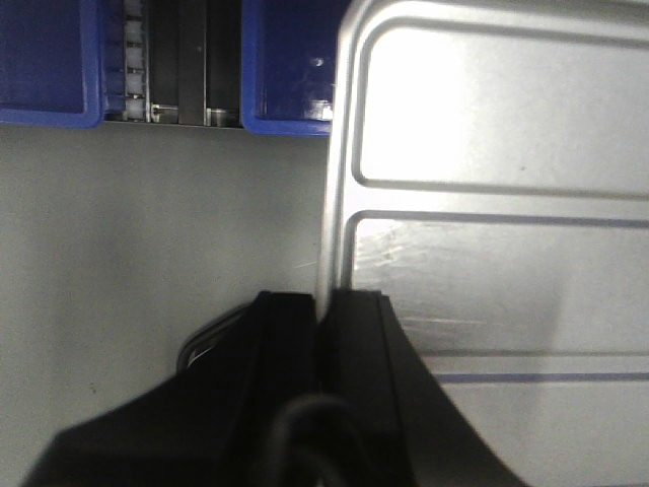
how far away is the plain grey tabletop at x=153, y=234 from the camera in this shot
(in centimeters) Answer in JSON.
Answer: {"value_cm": 91.6}
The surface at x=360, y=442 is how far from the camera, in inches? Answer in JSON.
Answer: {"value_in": 2.7}
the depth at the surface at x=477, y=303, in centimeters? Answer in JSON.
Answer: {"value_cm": 14.2}
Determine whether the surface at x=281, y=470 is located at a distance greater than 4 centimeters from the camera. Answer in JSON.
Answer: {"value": true}
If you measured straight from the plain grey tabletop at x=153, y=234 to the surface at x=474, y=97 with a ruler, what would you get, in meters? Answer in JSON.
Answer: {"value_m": 0.857}
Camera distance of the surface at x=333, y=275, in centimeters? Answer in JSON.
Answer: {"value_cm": 12.7}
